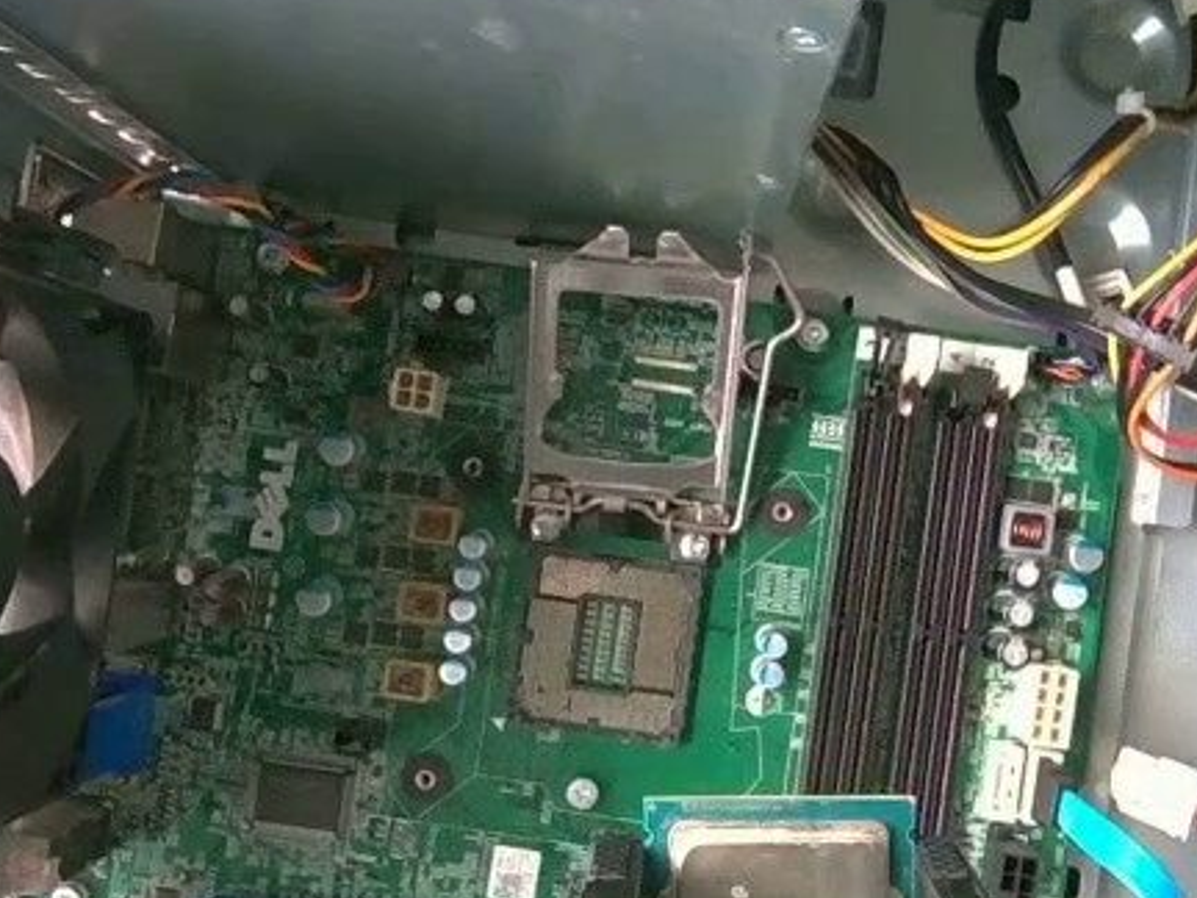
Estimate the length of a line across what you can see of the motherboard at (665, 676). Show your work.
Real size ~ 22.4 cm
Opposite edges: (123, 673), (1087, 680)
Size in pixels = sqrt((1087 - 123)**2 + (680 - 673)**2) = 964 px
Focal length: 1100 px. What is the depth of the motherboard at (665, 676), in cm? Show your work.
Depth = focal length * real size / size in pixels = 1100 * 22.4 / 964 = 25.6 cm
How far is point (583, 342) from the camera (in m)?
0.264
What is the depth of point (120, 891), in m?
0.255
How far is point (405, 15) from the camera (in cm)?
14.9
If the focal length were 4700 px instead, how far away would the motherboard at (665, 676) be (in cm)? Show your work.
Depth = focal length * real size / size in pixels = 4700 * 22.4 / 964 = 109.2 cm
